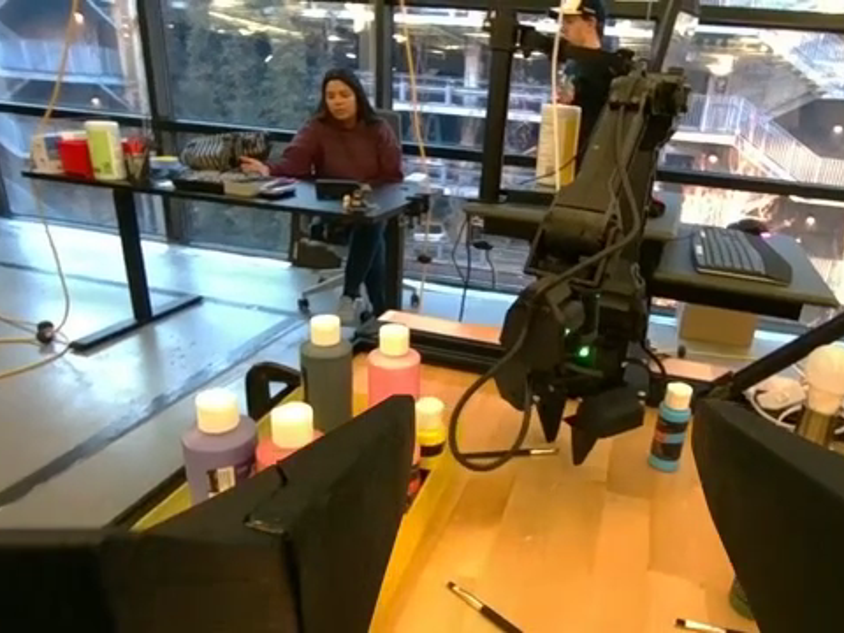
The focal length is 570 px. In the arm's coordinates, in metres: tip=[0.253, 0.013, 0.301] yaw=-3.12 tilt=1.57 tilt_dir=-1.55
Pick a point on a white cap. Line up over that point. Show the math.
White cap: at (218, 407)
Where the gripper would land: below the image
Gap right in the image: about -0.188 m
Gap up in the image: about 0.249 m
Image right, in the arm's axes = (cos(yaw), sin(yaw)) = (cos(-3.12), sin(-3.12)) = (-1.000, -0.022)
Image up, in the arm's axes = (-sin(yaw), cos(yaw)) = (0.022, -1.000)
Move = gap right * image right + gap up * image up = -0.188 * (-1.000, -0.022) + 0.249 * (0.022, -1.000) = (0.193, -0.245) m
Target = tip + move = (0.253, 0.013) + (0.193, -0.245) = (0.446, -0.232) m
Length of the move = sqrt(0.193^2 + (-0.245)^2) = 0.312 m
Lined up already (within 0.02 m)? 0.312 >= 0.02, so no
